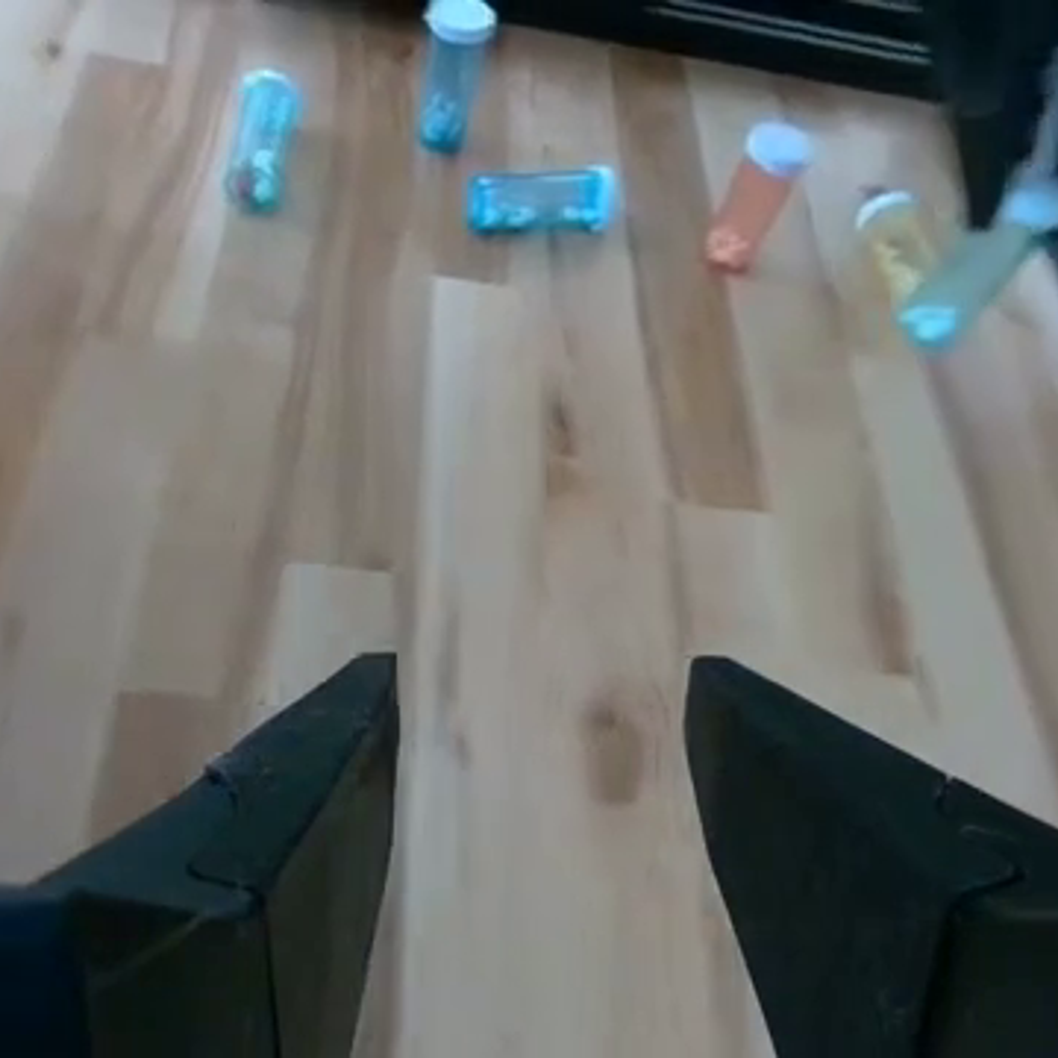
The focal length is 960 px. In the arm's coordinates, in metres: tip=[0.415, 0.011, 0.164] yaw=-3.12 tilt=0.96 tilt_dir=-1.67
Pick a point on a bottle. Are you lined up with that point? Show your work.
Bottle: at (977, 271)
Going straight down, the gripper lands at: (405, 978)
Gap right in the picture: about 0.170 m
Gap up in the picture: about 0.200 m
Picture right, in the arm's axes = (cos(yaw), sin(yaw)) = (cos(-3.12), sin(-3.12)) = (-1.000, -0.022)
Picture up, in the arm's axes = (-sin(yaw), cos(yaw)) = (0.022, -1.000)
Move = gap right * picture right + gap up * picture up = 0.170 * (-1.000, -0.022) + 0.200 * (0.022, -1.000) = (-0.166, -0.204) m
Goal = tip + move = (0.415, 0.011) + (-0.166, -0.204) = (0.249, -0.193) m
Length of the move = sqrt((-0.166)^2 + (-0.204)^2) = 0.263 m
Lined up (within 0.02 m)? 0.263 >= 0.02, so no
